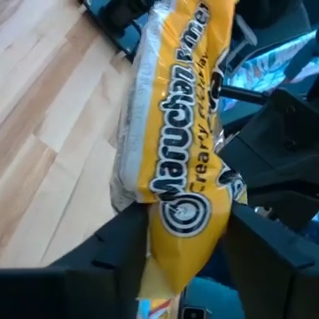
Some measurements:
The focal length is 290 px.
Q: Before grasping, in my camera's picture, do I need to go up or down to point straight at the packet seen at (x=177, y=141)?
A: up
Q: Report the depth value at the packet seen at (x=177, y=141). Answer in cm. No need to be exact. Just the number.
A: 10
